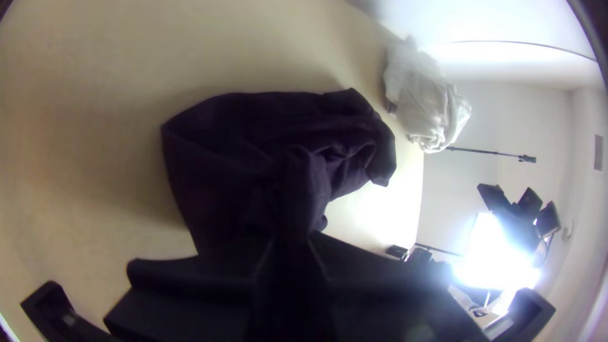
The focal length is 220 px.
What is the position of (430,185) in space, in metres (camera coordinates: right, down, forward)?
(1.249, 0.089, 1.626)

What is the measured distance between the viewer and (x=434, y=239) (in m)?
1.570

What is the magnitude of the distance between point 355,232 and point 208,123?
378mm

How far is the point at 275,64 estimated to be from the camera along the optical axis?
0.921 feet

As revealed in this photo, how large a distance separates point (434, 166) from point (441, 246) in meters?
0.698

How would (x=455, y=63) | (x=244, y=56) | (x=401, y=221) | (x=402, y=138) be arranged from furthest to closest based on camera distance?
(x=455, y=63)
(x=401, y=221)
(x=402, y=138)
(x=244, y=56)

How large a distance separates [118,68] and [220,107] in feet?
0.433

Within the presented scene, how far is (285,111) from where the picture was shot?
0.267 m

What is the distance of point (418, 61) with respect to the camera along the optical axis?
0.415 metres

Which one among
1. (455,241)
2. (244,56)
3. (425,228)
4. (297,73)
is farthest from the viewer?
(425,228)

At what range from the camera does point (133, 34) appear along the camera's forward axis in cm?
15.9

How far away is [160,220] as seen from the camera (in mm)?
214

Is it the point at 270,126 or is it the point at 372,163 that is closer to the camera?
the point at 270,126

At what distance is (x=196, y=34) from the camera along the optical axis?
20.6 cm

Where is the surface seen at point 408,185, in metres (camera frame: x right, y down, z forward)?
(0.378, 0.032, 0.619)

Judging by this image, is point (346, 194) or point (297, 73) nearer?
point (297, 73)

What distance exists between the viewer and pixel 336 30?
0.348 meters

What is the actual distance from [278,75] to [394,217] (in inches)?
20.12

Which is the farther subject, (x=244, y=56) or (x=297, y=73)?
(x=297, y=73)

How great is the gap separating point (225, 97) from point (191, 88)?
4.2 cm

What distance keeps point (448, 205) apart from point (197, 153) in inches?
76.70

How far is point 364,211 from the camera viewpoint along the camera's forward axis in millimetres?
463

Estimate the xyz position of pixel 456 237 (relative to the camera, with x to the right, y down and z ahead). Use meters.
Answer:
(1.397, 0.523, 1.370)
